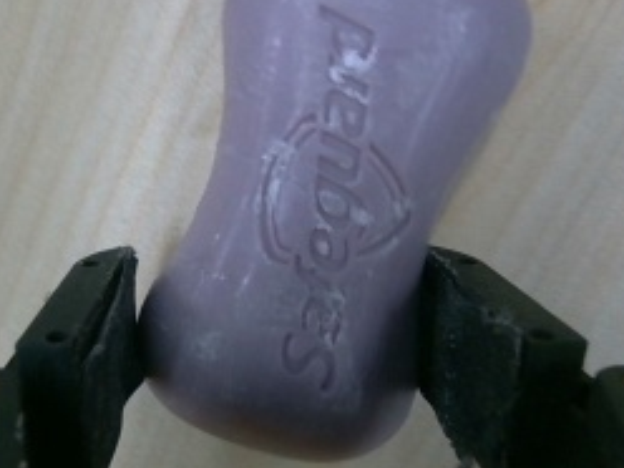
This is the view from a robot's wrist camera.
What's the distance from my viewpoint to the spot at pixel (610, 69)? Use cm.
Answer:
11.8 centimetres
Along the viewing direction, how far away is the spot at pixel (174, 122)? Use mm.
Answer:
117 millimetres
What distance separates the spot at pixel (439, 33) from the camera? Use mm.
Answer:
80 millimetres
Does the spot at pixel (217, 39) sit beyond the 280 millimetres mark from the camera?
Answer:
no
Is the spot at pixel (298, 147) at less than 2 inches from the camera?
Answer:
no
